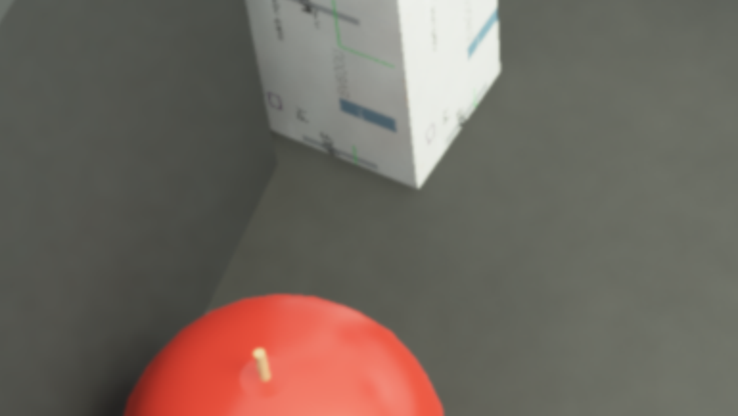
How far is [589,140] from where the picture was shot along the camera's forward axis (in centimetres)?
60.2

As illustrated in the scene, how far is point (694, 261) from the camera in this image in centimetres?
57.1

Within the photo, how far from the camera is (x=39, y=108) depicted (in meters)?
0.442

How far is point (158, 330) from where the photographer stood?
54.1 centimetres
